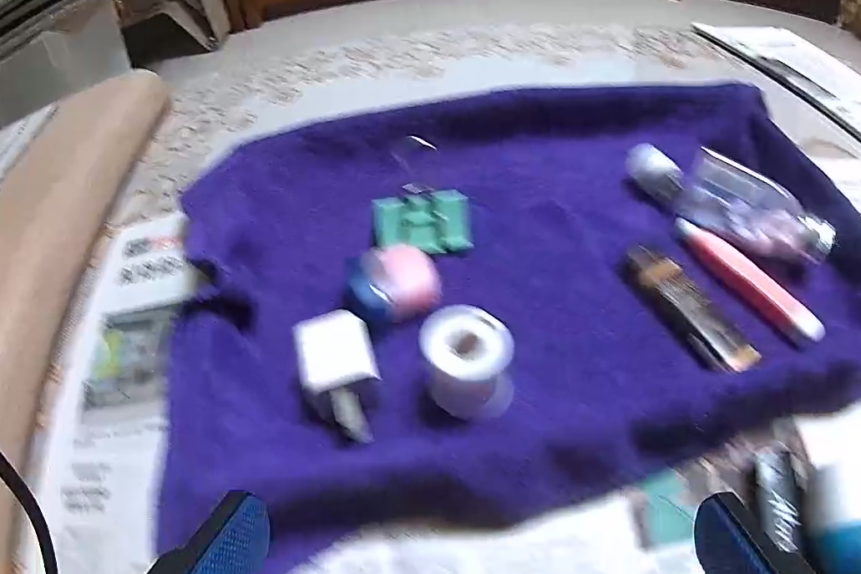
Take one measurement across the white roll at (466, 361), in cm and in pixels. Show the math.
Actual size ≈ 3.0 cm
Opposite edges: (428, 367), (512, 355)
Size in the image = √((512 - 428)² + (367 - 355)²) = 85 px
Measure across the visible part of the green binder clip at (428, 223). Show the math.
Actual size ≈ 4.5 cm
Opposite edges: (374, 229), (469, 219)
Size in the image = √((469 - 374)² + (229 - 219)²) = 96 px
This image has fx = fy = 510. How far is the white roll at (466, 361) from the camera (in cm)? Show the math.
Depth = focal length · actual size / size in the image = 510 · 3.0 / 85 = 18.0 cm
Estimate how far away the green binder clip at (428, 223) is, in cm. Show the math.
Depth = focal length · actual size / size in the image = 510 · 4.5 / 96 = 23.9 cm
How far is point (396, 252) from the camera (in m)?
0.22
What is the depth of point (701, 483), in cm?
18.1
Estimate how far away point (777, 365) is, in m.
0.17
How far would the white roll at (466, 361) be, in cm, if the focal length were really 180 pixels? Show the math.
Depth = focal length · actual size / size in the image = 180 · 3.0 / 85 = 6.4 cm
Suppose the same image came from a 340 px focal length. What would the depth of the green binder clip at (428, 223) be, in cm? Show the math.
Depth = focal length · actual size / size in the image = 340 · 4.5 / 96 = 15.9 cm
